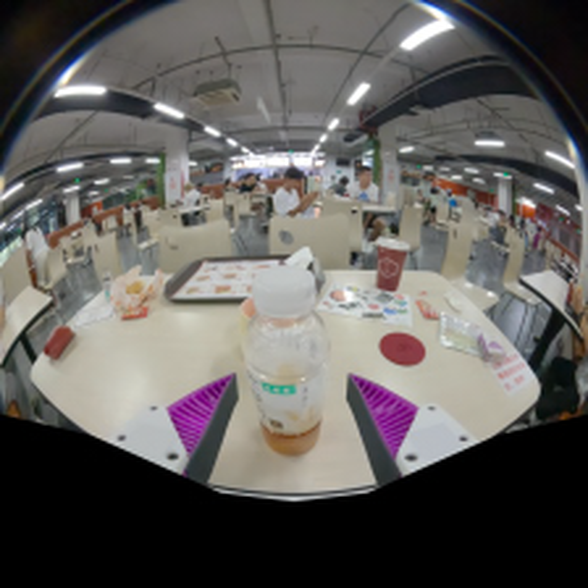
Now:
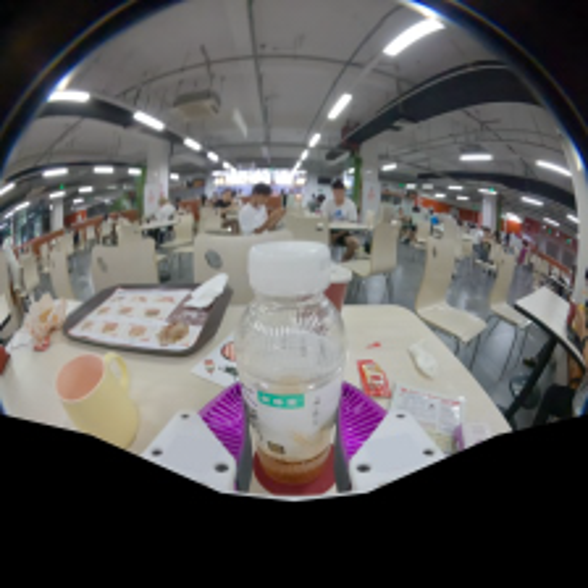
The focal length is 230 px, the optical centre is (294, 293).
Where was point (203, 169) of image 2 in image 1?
[221, 154]
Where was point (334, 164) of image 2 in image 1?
[352, 145]
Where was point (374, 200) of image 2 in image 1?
[393, 182]
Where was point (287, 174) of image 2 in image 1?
[306, 157]
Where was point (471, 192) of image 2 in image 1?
[487, 176]
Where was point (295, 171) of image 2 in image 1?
[313, 154]
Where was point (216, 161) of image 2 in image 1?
[235, 146]
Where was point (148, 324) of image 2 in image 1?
[259, 283]
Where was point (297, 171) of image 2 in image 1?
[316, 154]
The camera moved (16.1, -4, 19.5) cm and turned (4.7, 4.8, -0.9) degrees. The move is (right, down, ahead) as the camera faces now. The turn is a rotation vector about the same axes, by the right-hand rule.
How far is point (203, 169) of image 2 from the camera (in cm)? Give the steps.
Same point in image 1: (221, 154)
Lens distortion: too large to triangulate
Depth ≈ 670.2 cm
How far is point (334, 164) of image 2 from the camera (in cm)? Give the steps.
Same point in image 1: (352, 145)
Lens distortion: too large to triangulate
Depth ≈ 720.1 cm
